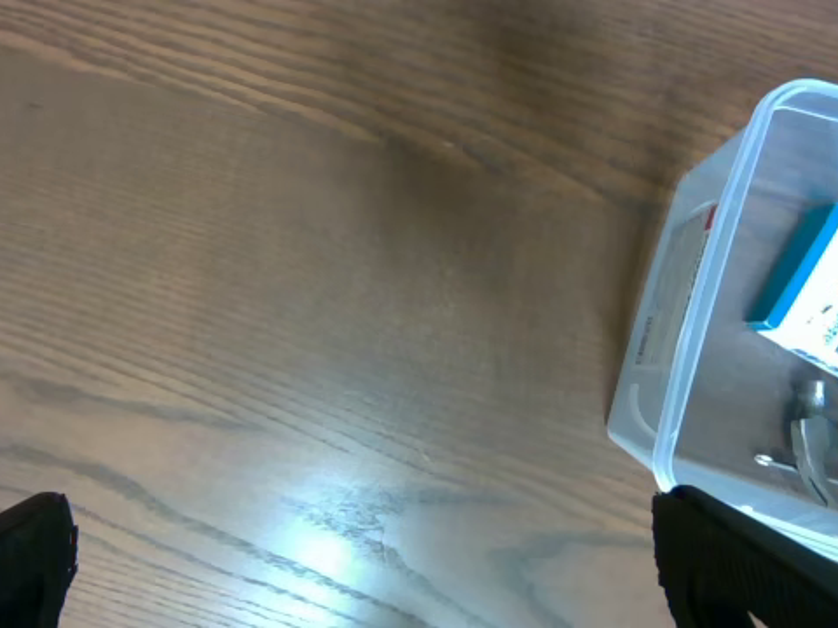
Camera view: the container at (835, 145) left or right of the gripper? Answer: right
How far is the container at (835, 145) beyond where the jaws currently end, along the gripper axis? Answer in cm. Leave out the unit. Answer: 20.3
